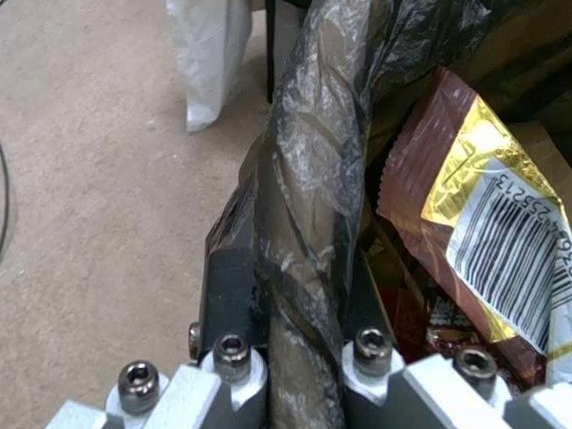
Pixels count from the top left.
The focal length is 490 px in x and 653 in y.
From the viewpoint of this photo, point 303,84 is 12.3 centimetres away.
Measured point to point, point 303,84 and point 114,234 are 70.9 centimetres apart.
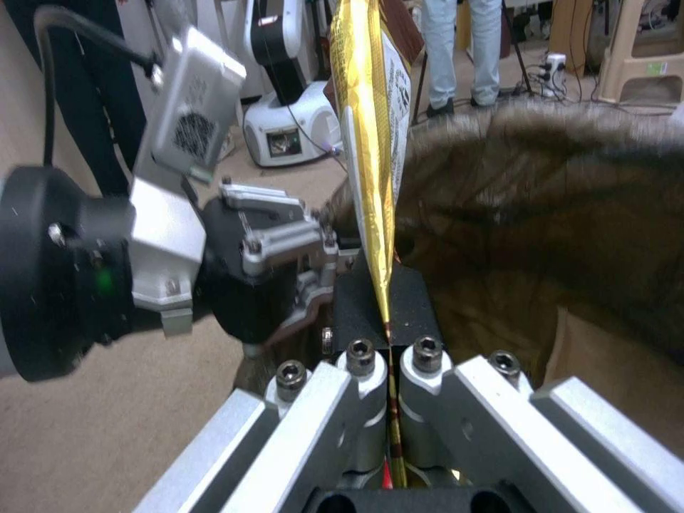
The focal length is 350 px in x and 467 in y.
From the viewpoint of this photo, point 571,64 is 202.6 centimetres away.
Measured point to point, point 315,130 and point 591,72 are 162.7 centimetres apart.
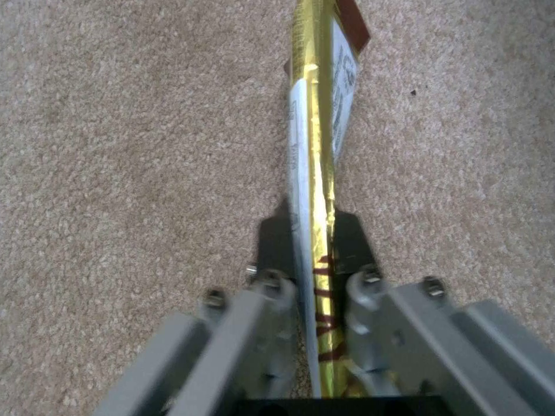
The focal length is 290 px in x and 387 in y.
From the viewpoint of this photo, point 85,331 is 12.7 centimetres away.
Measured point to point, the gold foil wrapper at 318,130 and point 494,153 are 10.3 centimetres apart.
